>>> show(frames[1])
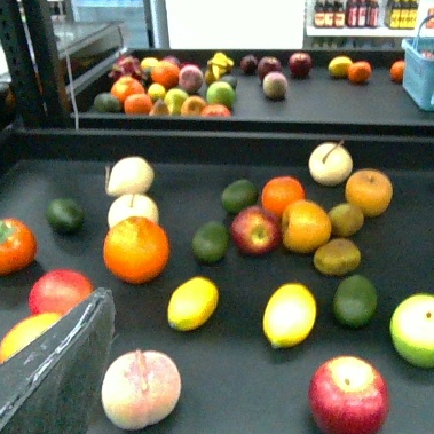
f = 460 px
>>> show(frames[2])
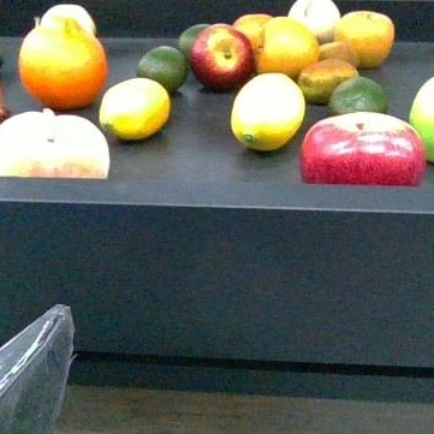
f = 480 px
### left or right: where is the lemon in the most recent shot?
Left

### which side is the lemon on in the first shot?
Right

